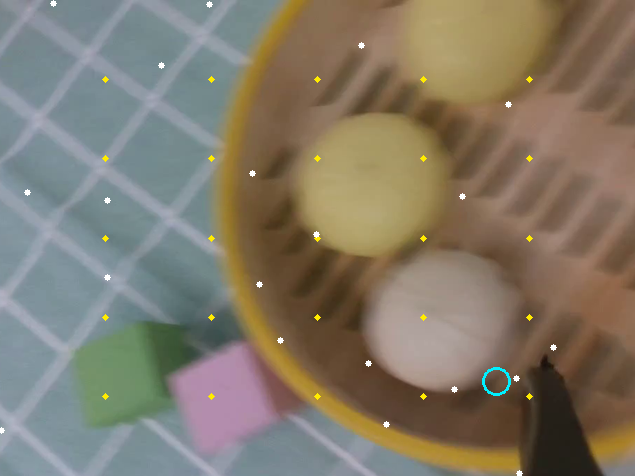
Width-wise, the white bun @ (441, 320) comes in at 5.5cm.
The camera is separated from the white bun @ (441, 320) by 21.3cm.
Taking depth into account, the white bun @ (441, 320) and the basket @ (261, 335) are 6.5cm apart.
